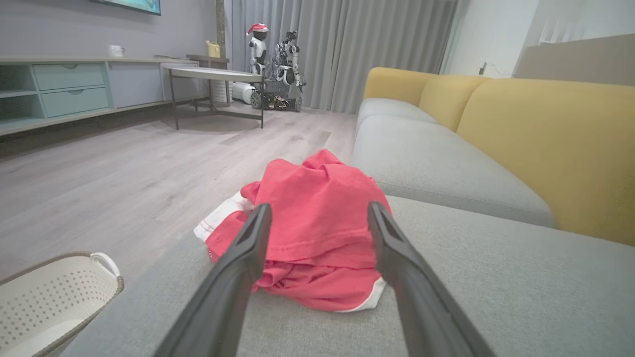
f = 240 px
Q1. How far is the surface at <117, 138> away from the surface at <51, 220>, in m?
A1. approx. 1.016 m

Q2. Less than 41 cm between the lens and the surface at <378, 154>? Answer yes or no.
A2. no

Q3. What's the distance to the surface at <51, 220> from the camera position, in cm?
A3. approx. 86.0 cm

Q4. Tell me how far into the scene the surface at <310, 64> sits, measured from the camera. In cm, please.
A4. approx. 350.8 cm

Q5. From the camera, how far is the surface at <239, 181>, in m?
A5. approx. 1.284 m

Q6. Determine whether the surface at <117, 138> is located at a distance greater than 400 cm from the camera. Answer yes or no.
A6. no

